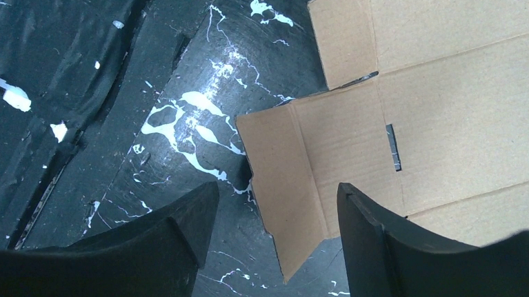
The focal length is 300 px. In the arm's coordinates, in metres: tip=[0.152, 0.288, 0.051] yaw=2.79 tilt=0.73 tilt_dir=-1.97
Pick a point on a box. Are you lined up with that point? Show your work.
Box: pixel (470, 47)
Where the gripper would land if it went straight down: (275, 188)
Gap right in the picture: about 0.116 m
Gap up in the picture: about 0.076 m
Picture right, in the arm's axes = (cos(yaw), sin(yaw)) = (cos(2.79), sin(2.79)) = (-0.939, 0.344)
Picture up, in the arm's axes = (-sin(yaw), cos(yaw)) = (-0.344, -0.939)
Move = gap right * picture right + gap up * picture up = 0.116 * (-0.939, 0.344) + 0.076 * (-0.344, -0.939) = (-0.135, -0.031) m
Goal = tip + move = (0.152, 0.288) + (-0.135, -0.031) = (0.017, 0.257) m
Length of the move = sqrt((-0.135)^2 + (-0.031)^2) = 0.139 m
Lined up (within 0.02 m)? 0.139 >= 0.02, so no
